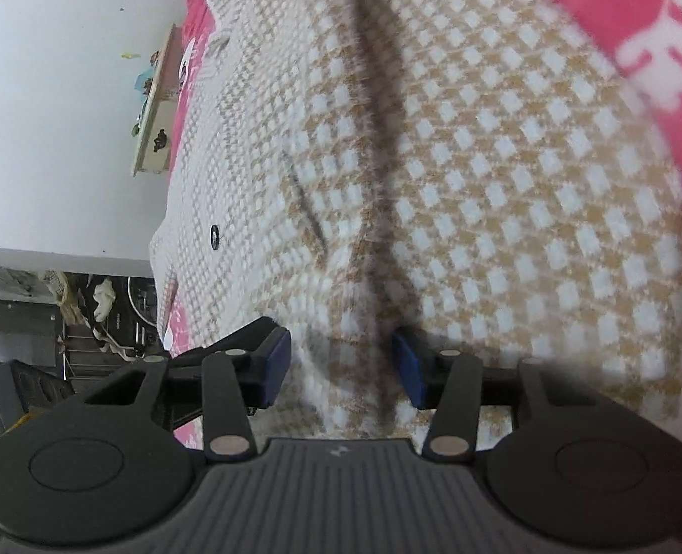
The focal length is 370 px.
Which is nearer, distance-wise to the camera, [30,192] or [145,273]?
[30,192]

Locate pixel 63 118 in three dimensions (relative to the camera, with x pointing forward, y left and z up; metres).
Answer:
(1.245, 1.281, 0.711)

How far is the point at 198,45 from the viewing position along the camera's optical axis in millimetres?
718

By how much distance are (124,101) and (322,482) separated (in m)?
1.889

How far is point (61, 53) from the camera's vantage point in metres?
1.039

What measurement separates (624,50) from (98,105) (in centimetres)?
189.4

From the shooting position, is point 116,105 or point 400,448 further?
point 116,105

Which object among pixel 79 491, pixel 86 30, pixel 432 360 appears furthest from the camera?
pixel 86 30

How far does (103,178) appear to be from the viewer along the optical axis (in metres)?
1.400

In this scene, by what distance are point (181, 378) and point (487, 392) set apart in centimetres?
7.6

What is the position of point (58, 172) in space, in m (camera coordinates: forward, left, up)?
(1.268, 1.268, 0.446)

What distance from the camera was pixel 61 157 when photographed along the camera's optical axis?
1268mm

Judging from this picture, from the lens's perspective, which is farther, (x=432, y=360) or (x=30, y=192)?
(x=30, y=192)

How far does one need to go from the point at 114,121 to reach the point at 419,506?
1.873 m

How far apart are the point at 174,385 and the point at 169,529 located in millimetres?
49

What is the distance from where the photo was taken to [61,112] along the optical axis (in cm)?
123.2

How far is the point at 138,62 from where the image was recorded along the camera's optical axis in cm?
126.8

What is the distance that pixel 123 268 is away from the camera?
156.4 cm

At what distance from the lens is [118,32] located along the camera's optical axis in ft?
3.545

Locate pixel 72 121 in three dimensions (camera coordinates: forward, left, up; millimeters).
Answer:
(1277, 1238, 697)

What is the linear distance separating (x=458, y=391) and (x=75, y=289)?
208.8cm

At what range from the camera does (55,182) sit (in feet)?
4.149

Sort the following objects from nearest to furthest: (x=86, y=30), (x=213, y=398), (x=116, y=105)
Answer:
(x=213, y=398)
(x=86, y=30)
(x=116, y=105)
